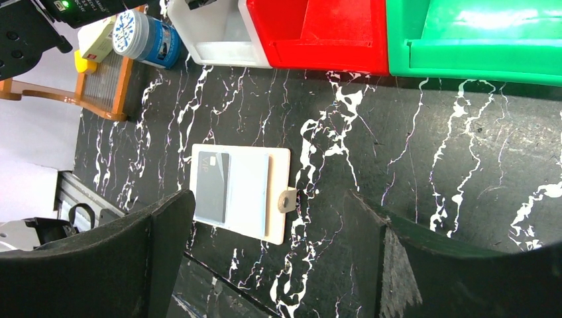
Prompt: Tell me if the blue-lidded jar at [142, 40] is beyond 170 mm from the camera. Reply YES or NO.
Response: YES

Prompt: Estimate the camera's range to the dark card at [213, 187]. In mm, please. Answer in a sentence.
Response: The dark card at [213, 187] has a depth from the camera of 361 mm.

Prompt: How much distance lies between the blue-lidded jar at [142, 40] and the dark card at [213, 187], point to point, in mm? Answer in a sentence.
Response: The blue-lidded jar at [142, 40] and the dark card at [213, 187] sit about 221 mm from each other.

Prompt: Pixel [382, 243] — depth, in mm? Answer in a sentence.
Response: From the viewpoint of this photo, pixel [382, 243] is 94 mm away.

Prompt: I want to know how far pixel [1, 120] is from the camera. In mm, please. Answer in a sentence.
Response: The camera is separated from pixel [1, 120] by 556 mm.

